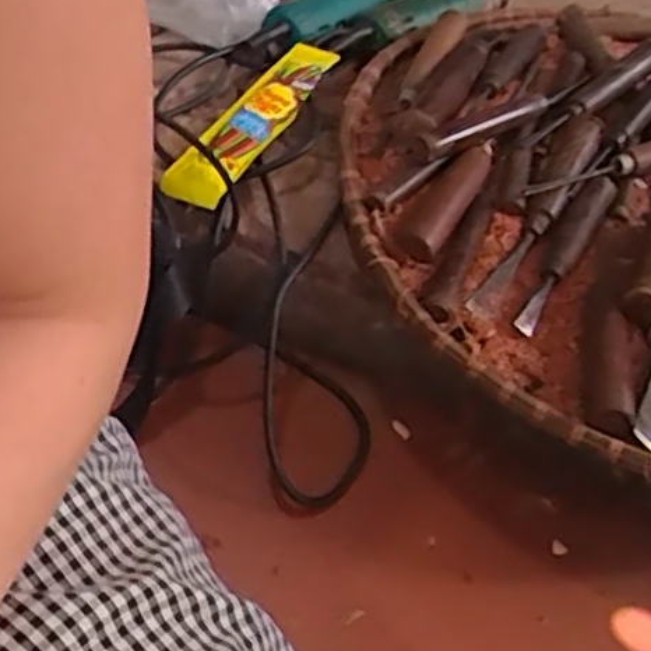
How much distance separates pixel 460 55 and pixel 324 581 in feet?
1.401

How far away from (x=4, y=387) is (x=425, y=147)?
412mm

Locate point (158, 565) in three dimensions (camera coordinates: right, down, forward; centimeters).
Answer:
(-6.7, 9.5, 34.6)

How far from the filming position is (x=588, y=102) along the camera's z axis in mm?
670

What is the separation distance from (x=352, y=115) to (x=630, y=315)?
24.9 centimetres

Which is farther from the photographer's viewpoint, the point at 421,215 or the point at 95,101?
the point at 421,215

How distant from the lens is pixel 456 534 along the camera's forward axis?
1.943ft

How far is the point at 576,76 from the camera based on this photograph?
2.312 feet

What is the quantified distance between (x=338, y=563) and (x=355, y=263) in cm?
19.9

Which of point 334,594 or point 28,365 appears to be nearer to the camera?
point 28,365

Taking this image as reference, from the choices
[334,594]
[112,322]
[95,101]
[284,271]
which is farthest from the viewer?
[284,271]

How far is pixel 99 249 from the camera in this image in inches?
10.77

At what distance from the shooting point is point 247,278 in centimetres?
63.7

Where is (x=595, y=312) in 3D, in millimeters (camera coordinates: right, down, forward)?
(173, -8, 564)

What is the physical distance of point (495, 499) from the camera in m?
0.609

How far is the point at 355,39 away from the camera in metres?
0.767

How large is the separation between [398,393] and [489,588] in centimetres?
15.7

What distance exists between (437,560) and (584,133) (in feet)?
1.057

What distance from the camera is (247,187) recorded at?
64.3 cm

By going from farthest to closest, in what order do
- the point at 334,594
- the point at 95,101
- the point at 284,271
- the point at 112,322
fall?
the point at 284,271, the point at 334,594, the point at 112,322, the point at 95,101

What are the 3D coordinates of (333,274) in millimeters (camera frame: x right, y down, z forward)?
(5, -35, 601)

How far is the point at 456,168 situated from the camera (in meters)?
0.622

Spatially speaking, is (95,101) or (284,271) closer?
(95,101)
